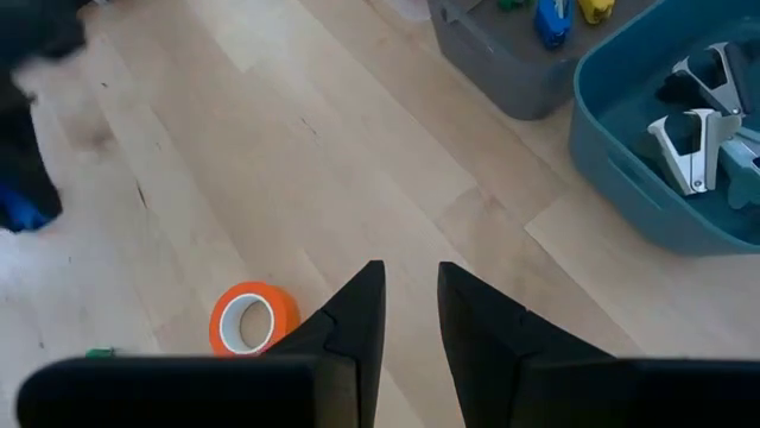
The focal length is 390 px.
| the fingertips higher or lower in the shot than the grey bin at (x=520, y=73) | Lower |
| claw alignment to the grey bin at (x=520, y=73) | Right by 81 mm, up by 53 mm |
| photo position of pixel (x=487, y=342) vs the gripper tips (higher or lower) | Lower |
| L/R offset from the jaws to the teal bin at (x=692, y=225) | Right by 150 mm |
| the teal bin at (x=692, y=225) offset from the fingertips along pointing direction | 85 mm |
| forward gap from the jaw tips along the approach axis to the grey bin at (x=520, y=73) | 168 mm |
